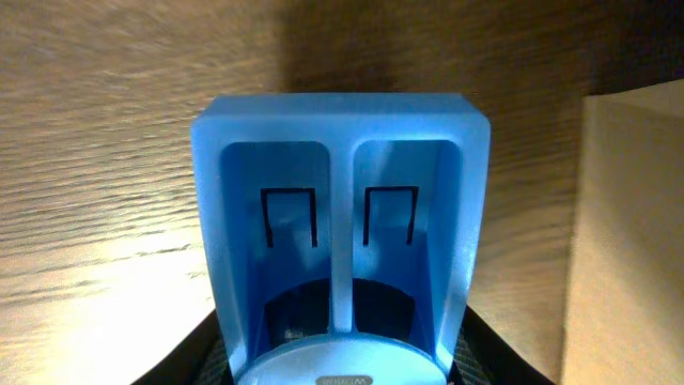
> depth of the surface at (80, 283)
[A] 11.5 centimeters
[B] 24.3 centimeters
[A] 11.5 centimeters
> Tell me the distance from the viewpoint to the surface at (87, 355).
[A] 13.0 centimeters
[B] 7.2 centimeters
[A] 13.0 centimeters
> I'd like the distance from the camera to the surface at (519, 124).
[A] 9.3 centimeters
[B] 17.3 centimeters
[A] 9.3 centimeters
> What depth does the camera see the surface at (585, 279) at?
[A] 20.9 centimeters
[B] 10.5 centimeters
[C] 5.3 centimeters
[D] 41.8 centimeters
[B] 10.5 centimeters
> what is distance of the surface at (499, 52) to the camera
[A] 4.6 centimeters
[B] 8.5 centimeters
[B] 8.5 centimeters
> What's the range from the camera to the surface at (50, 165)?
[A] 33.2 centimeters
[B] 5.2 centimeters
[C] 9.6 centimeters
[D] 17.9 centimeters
[C] 9.6 centimeters
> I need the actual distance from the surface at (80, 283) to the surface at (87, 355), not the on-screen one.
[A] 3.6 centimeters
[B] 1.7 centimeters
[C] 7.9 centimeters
[A] 3.6 centimeters
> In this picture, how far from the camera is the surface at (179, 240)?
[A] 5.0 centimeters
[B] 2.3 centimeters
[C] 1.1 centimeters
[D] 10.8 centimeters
[D] 10.8 centimeters
